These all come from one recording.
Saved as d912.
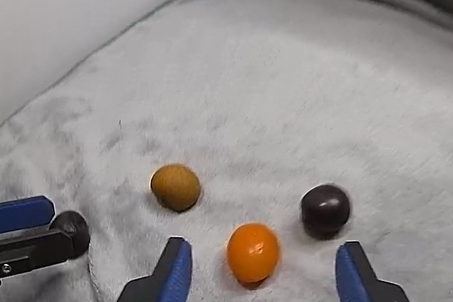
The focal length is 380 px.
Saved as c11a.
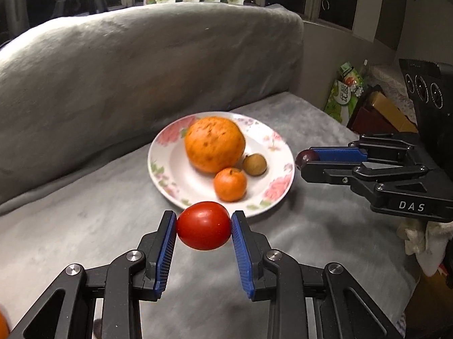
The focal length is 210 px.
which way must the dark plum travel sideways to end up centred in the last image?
left
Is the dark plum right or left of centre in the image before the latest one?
left
